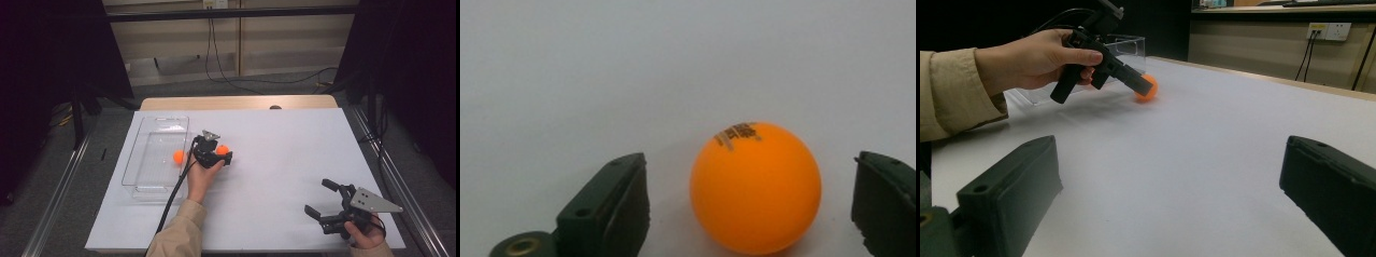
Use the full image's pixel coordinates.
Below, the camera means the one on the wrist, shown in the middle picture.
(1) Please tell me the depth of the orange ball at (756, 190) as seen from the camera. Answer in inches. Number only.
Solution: 3.5
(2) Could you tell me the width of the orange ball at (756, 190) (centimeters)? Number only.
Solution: 3.7
